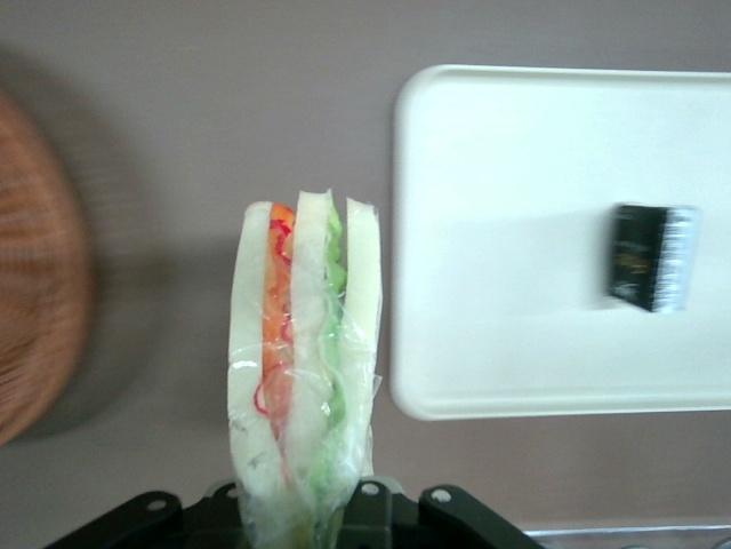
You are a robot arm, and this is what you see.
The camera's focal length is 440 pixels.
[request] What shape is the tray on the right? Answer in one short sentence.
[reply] It looks like a rectangle with rounded corners.
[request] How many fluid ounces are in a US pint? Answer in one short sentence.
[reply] A US pint holds 16 US fluid ounces.
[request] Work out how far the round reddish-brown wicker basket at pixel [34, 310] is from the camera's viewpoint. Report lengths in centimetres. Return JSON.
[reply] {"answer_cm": 30.0}
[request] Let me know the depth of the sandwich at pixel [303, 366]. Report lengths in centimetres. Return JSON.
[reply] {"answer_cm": 11.5}
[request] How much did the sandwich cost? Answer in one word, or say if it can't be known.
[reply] Unknown
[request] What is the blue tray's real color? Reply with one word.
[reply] White
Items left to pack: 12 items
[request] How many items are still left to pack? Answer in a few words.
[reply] 12 items
